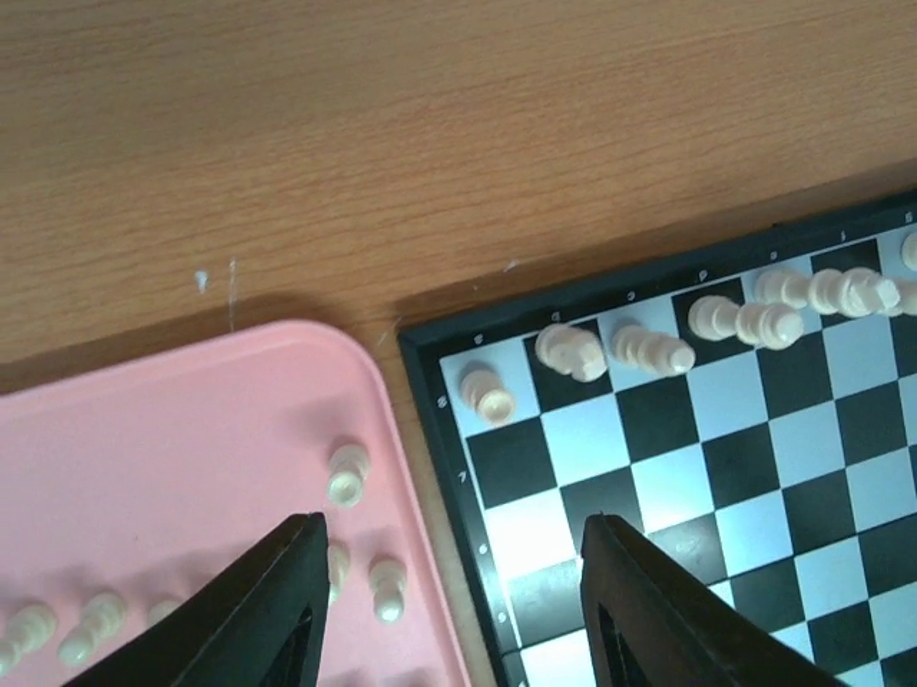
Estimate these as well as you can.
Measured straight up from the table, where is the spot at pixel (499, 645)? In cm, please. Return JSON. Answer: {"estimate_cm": 1.6}
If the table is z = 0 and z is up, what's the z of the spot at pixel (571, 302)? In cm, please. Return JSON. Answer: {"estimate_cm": 1.7}
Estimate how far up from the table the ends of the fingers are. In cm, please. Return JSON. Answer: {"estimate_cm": 13.8}
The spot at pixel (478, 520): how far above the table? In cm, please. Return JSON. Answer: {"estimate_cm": 1.6}
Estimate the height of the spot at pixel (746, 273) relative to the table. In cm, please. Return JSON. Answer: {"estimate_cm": 1.7}
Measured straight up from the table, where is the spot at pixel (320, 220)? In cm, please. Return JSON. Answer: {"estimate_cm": 0.0}
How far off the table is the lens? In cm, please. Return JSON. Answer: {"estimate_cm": 22.8}
